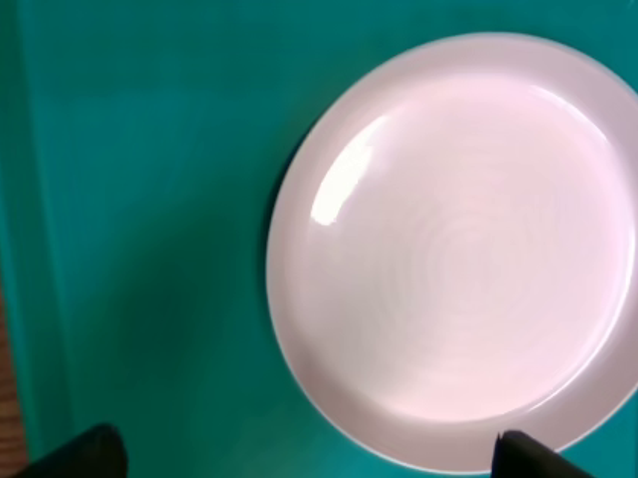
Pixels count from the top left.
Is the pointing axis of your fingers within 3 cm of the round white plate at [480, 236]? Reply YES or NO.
NO
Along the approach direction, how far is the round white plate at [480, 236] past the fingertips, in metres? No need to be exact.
Roughly 0.14 m
